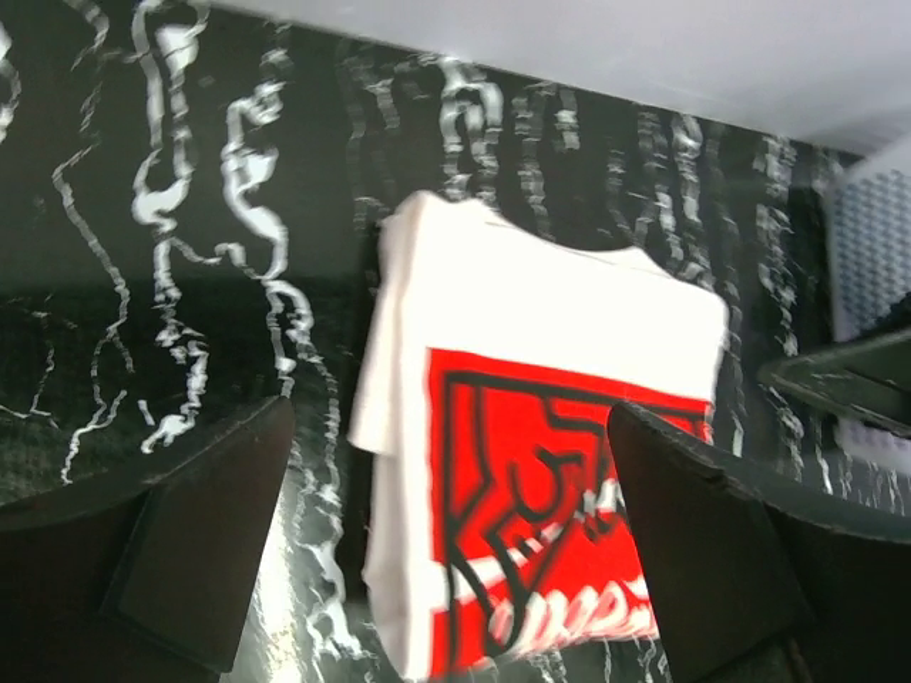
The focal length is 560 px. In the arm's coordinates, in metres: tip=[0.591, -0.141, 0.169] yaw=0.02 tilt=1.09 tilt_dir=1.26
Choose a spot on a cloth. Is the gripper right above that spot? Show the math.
Cloth: at (507, 342)
Going straight down, the gripper lands at: (296, 416)
Gap right in the picture ≈ 0.103 m
Gap up in the picture ≈ 0.041 m
Picture right, in the arm's axes = (cos(yaw), sin(yaw)) = (cos(0.02), sin(0.02)) = (1.000, 0.020)
Picture up, in the arm's axes = (-sin(yaw), cos(yaw)) = (-0.020, 1.000)
Move = gap right × picture right + gap up × picture up = 0.103 × (1.000, 0.020) + 0.041 × (-0.020, 1.000) = (0.102, 0.043) m
Target = tip + move = (0.591, -0.141) + (0.102, 0.043) = (0.693, -0.098) m
Length of the move = √(0.102² + 0.043²) = 0.111 m
Lined up (within 0.02 m)? 0.111 ≥ 0.02, so no
